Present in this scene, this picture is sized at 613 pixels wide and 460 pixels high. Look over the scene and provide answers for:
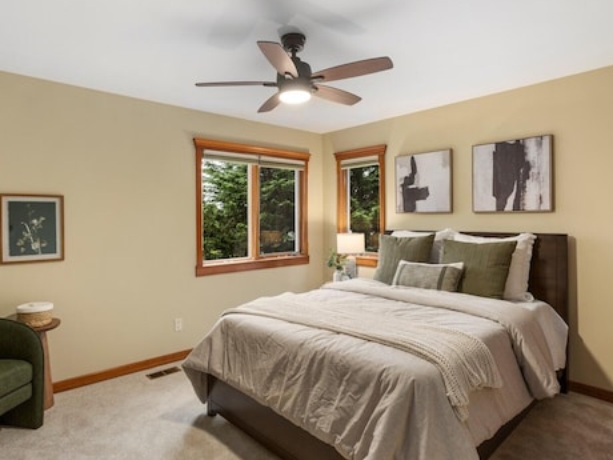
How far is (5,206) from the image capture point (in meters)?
2.92

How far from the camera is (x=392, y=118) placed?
177 inches

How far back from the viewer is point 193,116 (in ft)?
13.1

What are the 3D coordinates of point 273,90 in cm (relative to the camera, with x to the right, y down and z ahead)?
(-29, -121, 352)

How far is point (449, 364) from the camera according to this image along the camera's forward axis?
1894 millimetres

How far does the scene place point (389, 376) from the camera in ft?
5.96

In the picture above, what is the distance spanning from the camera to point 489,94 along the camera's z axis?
371 cm

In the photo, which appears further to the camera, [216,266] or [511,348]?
[216,266]

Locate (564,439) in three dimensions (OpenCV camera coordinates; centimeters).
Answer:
(157, 128, 262)

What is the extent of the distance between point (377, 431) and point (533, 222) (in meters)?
2.56

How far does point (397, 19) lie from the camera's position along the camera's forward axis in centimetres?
231

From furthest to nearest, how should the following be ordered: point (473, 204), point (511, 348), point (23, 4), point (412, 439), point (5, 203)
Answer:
point (473, 204)
point (5, 203)
point (511, 348)
point (23, 4)
point (412, 439)

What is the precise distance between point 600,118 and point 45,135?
423 centimetres

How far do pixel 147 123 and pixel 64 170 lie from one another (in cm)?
84

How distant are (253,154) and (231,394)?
264 centimetres

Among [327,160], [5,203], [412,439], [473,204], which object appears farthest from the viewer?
[327,160]

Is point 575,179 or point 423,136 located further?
point 423,136

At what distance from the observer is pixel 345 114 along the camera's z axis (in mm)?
4309

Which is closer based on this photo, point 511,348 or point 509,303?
point 511,348

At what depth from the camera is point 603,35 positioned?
258 cm

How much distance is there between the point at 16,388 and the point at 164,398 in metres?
1.00

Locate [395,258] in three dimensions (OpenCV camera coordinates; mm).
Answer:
(803, 252, 3802)

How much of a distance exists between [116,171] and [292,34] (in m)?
2.04
